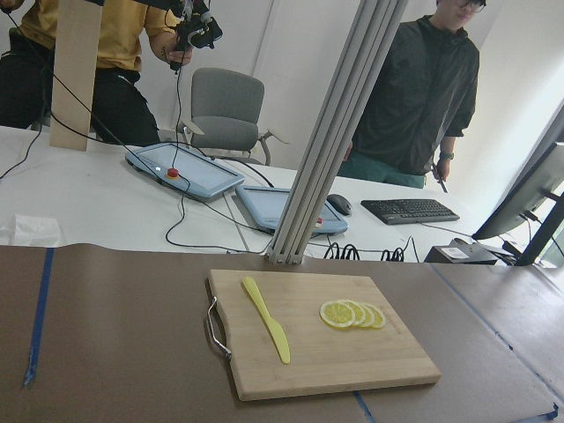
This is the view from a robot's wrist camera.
Prompt: Not the pixel distance, the real one: how far is the spot at pixel x=19, y=41 from the spot at pixel x=261, y=91?
Response: 4.0 feet

Prompt: how far is the spot at pixel x=275, y=56 from the spot at pixel x=361, y=189 in real life
Response: 4.6 feet

Prompt: What's nearer the camera in this picture, the spot at pixel x=72, y=213 or the spot at pixel x=261, y=91?
Response: The spot at pixel x=72, y=213

Prompt: Which one is closer up, the spot at pixel x=275, y=56 or the spot at pixel x=19, y=41?
Response: The spot at pixel x=19, y=41

Prompt: nearer the camera? the spot at pixel x=97, y=214 or the spot at pixel x=361, y=189
Response: The spot at pixel x=97, y=214

Prompt: How far does the spot at pixel x=185, y=49 lie from the point of view of this shot?
Response: 3.8 feet

